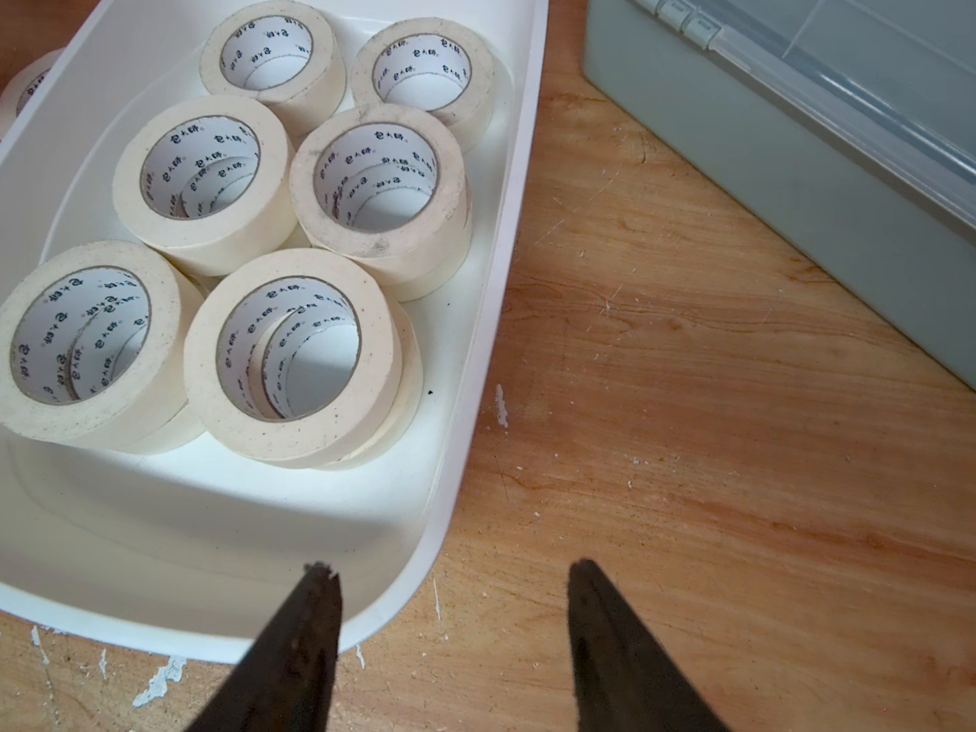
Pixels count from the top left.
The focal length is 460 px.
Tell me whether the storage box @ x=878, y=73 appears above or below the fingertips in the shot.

above

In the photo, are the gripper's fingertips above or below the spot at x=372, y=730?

above

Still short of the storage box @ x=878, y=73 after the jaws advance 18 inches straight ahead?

no

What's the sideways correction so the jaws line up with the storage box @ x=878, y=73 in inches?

8.6 inches right

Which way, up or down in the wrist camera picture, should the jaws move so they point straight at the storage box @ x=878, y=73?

up

